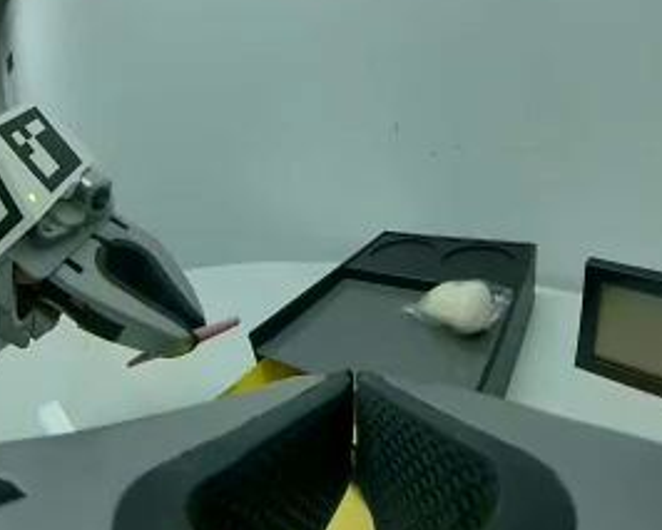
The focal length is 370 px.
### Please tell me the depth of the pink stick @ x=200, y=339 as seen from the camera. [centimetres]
Around 26.4 cm.

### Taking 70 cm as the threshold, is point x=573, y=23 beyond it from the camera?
No.

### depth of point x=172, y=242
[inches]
Around 44.1 in.

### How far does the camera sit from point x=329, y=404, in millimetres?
Around 101 mm.

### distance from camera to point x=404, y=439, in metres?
Around 0.085 m.

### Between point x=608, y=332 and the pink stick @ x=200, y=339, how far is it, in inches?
Around 13.1 in.

